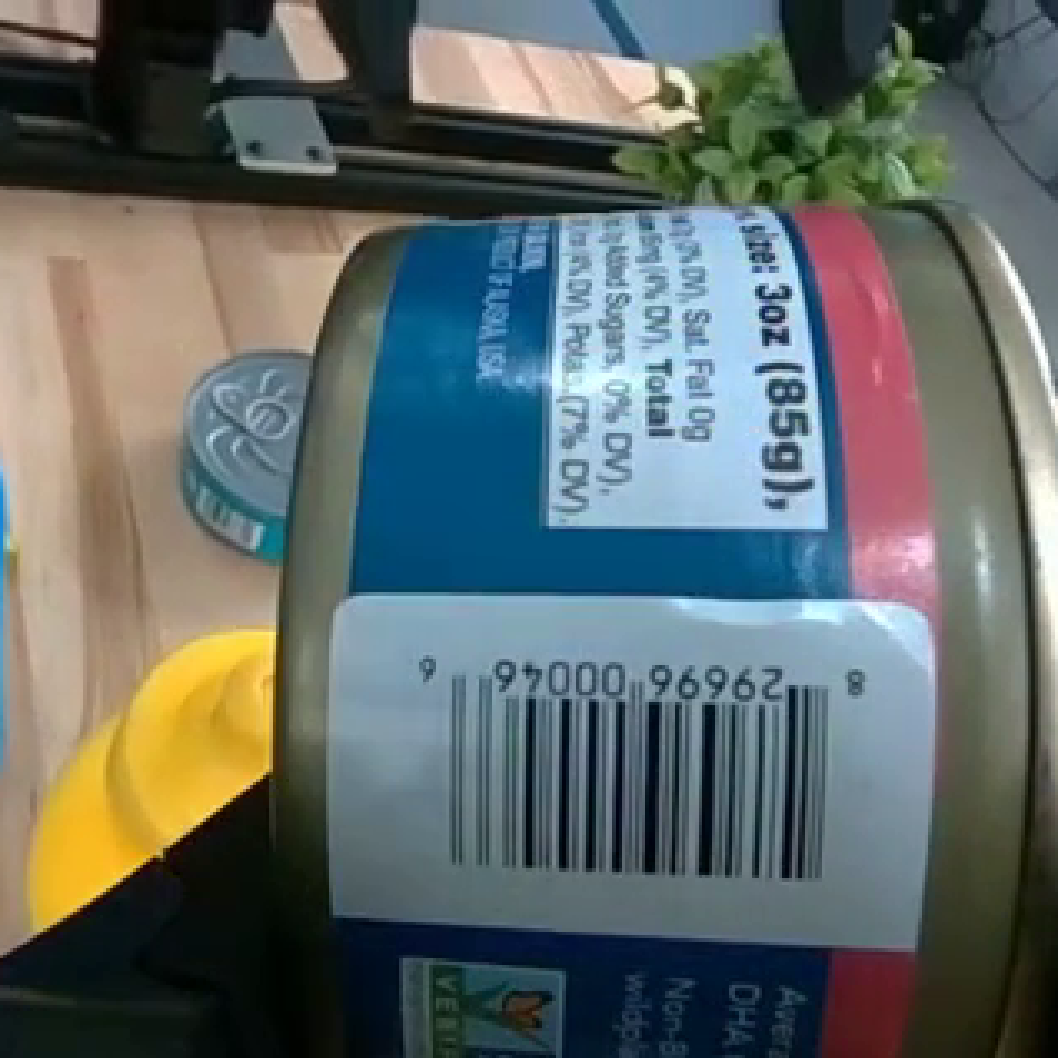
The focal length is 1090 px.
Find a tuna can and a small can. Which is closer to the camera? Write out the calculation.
Tuna can: at (683, 733), depth ≈ 5.8 cm
Small can: at (247, 394), depth ≈ 42.6 cm
Depths: 5.8 < 42.6
Closer: tuna can
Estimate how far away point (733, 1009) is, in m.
0.06
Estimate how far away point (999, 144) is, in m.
3.12
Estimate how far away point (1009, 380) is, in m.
0.06
